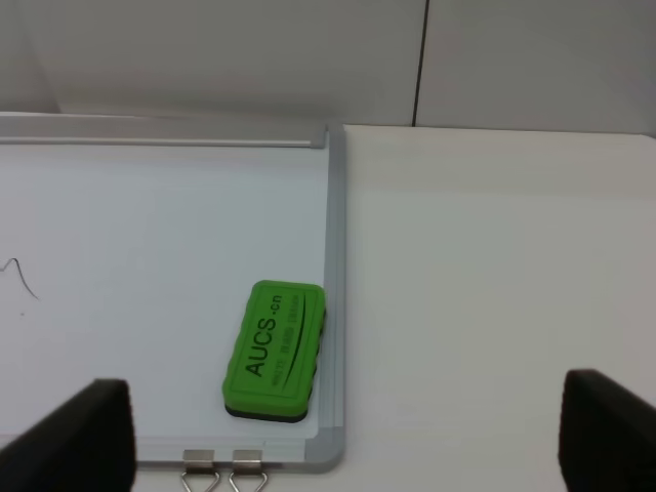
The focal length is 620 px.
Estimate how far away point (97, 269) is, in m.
0.524
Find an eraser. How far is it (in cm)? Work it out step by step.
Position in the image: (274, 350)
Edge pixels: (236, 343), (316, 357)
Size in the image = √((316 − 236)² + (357 − 343)²) = 81 px
True size ≈ 5.8 cm
Depth = focal length × true size / size in the image = 620 × 5.8 / 81 = 44.4 cm
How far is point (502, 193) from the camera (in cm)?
59.2
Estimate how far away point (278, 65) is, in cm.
65.6
